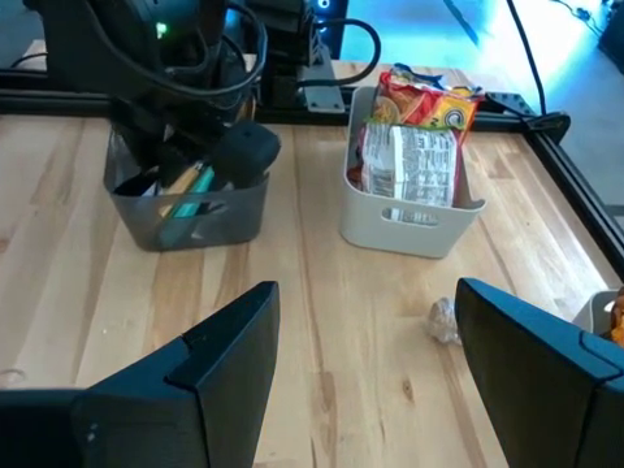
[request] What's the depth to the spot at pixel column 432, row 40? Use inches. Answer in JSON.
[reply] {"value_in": 109.7}
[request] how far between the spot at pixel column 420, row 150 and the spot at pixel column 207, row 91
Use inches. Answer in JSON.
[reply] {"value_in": 8.6}
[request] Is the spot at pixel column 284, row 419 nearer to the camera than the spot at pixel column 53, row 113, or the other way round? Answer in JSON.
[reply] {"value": "spot at pixel column 284, row 419"}
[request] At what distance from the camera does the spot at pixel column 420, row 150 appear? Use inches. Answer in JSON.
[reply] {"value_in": 16.3}
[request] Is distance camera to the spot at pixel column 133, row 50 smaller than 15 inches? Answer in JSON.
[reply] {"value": true}
